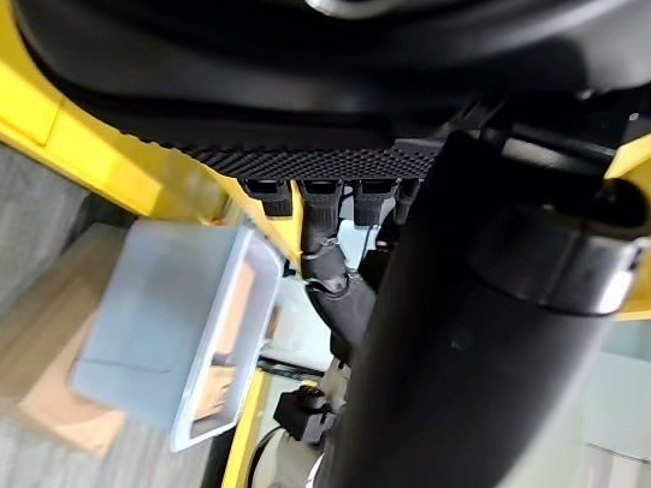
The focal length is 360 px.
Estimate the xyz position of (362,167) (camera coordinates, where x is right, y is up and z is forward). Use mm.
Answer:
(9, 18, 86)

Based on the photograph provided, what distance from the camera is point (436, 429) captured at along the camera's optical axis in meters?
0.066

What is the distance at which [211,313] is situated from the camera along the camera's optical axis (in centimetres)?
57.4

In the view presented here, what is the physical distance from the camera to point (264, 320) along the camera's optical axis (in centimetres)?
75.1

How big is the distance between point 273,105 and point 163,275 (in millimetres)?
659

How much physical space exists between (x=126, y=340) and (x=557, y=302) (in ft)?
2.356

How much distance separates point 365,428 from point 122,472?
1233 millimetres

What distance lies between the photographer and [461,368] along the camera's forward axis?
60 mm

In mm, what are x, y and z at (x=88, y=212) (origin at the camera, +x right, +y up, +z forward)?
(-494, 66, 809)

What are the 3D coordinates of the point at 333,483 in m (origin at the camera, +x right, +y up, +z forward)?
(0.002, -0.059, 0.089)

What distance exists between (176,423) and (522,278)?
0.619 meters

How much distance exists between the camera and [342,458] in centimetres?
8.4

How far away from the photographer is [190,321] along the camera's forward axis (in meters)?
0.598

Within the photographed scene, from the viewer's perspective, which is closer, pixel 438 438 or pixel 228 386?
pixel 438 438

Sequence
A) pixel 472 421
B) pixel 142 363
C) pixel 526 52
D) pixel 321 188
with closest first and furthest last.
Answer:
1. pixel 526 52
2. pixel 472 421
3. pixel 321 188
4. pixel 142 363

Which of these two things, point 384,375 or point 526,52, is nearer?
point 526,52

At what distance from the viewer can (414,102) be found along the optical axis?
0.050 meters

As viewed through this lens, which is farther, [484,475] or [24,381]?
[24,381]

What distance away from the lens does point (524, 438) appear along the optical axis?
6.1cm

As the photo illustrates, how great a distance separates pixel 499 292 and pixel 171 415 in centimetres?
63.5

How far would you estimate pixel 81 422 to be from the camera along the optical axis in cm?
72.8

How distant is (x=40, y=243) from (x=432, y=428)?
88.9 cm

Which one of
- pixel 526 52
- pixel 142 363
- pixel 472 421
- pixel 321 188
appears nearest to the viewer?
pixel 526 52
